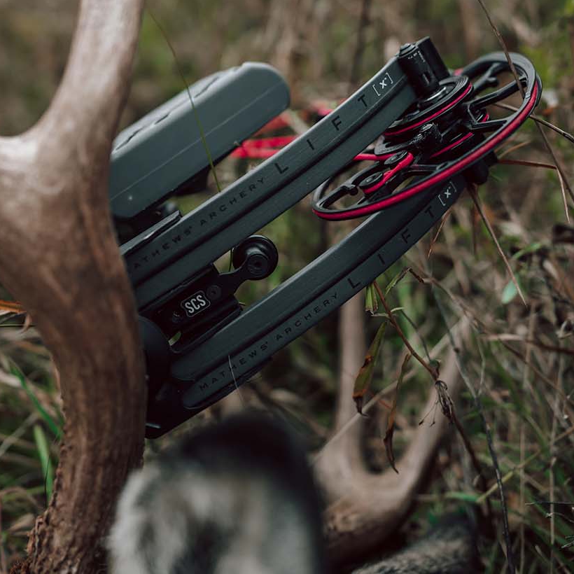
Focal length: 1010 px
[INFO] nearer the camera, the deer antler at (347,467) or the antler tine at (112,20): the antler tine
[INFO] farthest of the surface at (474,344) and the surface at (369,171): the surface at (474,344)
[INFO] the antler tine at (112,20) ↔ the deer antler at (347,467) distance: 15.5 in
[INFO] the surface at (64,286) → the surface at (369,171) length: 7.9 in
[INFO] the surface at (358,125) depth estimate: 22.9 in
[INFO] the surface at (358,125) to the surface at (474,344) dist: 12.2 in
[INFO] sensor-to-surface at (64,286) distance: 19.4 in
